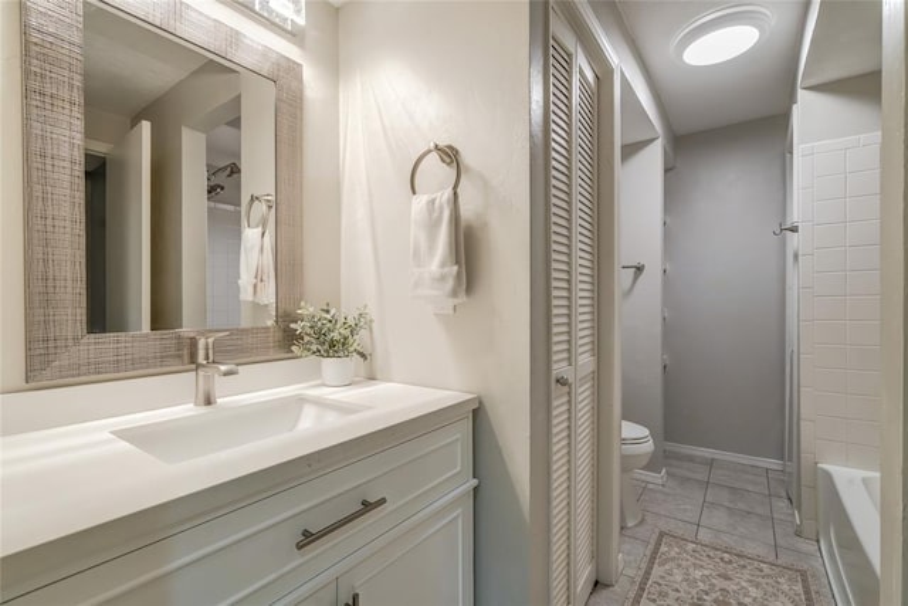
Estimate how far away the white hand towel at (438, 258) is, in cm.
125.8
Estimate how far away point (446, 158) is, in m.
1.30
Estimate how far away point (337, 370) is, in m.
1.40
